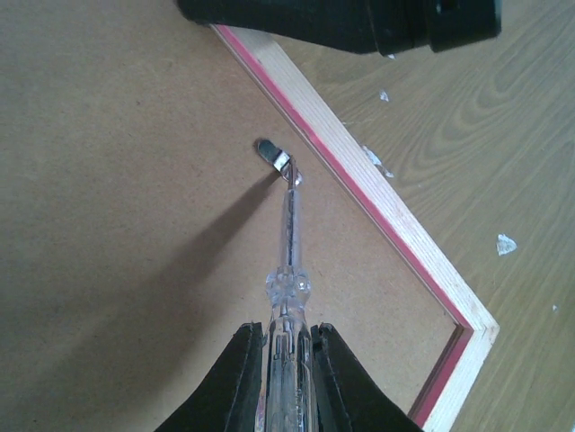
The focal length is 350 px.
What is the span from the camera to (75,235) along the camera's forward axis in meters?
0.119

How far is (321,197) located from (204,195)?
54 millimetres

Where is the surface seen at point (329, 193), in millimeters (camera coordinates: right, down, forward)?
(20, -12, 165)

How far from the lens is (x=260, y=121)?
0.506 feet

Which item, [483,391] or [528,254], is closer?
[483,391]

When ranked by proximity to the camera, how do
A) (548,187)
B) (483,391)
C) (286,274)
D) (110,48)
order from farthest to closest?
1. (548,187)
2. (483,391)
3. (110,48)
4. (286,274)

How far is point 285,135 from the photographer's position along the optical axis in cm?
15.9

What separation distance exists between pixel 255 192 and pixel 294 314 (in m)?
0.067

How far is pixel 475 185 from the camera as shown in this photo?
211mm

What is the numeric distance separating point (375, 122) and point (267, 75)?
0.207ft

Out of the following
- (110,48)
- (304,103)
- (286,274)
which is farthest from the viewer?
(304,103)

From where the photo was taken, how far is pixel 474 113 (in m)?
0.219

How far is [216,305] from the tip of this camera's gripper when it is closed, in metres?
0.050

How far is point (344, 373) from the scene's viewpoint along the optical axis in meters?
0.064

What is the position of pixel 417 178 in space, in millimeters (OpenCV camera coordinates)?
(71, -22, 191)

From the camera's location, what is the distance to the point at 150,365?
0.124m

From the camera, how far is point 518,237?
22.3cm

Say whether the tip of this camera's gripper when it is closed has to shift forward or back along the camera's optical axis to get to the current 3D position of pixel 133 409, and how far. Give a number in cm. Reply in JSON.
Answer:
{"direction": "forward", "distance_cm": 2.5}

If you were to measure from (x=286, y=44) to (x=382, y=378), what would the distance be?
164mm

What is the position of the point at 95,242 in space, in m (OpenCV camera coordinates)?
(-0.066, 0.008, 0.121)

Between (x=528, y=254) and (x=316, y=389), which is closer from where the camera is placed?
(x=316, y=389)

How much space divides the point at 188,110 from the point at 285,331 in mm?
98

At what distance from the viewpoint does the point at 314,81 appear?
170 mm

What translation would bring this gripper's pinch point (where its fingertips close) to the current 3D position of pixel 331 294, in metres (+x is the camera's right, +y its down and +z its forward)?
(0.020, 0.000, 0.064)

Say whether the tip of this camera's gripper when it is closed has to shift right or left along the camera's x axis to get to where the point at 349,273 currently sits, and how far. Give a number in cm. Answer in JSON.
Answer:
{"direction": "right", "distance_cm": 2.9}

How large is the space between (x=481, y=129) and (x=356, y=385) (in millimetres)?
211

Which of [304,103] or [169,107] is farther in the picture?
[304,103]
